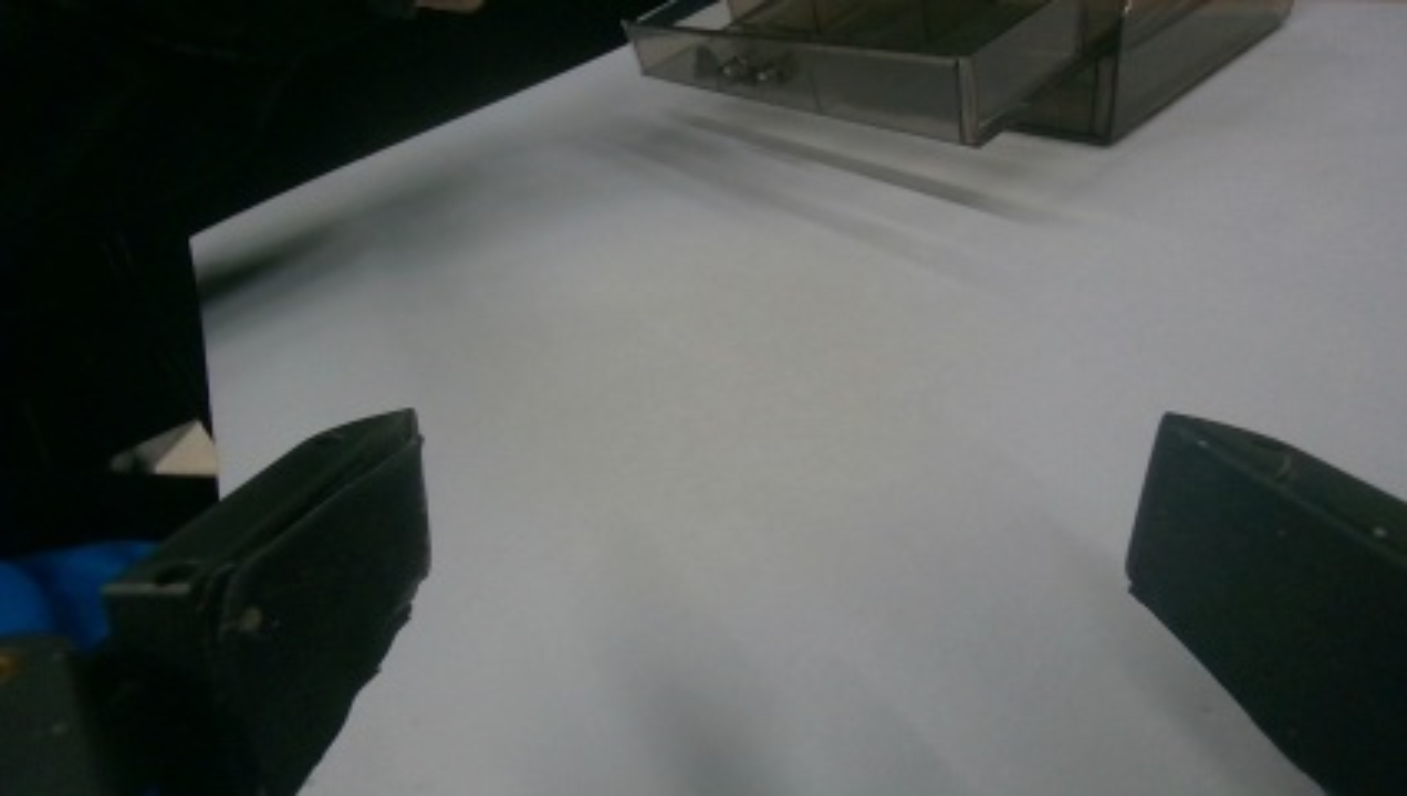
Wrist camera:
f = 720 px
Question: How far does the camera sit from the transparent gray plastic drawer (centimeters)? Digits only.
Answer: 22.6

